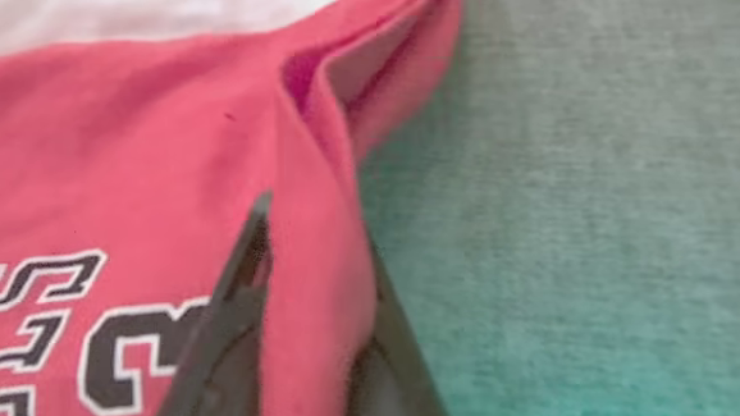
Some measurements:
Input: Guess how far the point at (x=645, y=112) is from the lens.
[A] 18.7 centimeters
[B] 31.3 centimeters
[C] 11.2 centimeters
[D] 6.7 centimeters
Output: C
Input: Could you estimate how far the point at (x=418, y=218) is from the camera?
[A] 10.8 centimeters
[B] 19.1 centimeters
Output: A
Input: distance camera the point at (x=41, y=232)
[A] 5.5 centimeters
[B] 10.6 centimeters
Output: B
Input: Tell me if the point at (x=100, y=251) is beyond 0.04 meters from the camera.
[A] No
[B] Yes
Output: B
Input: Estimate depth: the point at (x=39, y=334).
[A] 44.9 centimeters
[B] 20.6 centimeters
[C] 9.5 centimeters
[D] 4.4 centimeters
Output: C
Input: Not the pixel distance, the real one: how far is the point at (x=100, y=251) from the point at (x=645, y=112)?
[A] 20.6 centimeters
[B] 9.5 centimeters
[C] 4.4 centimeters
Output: B
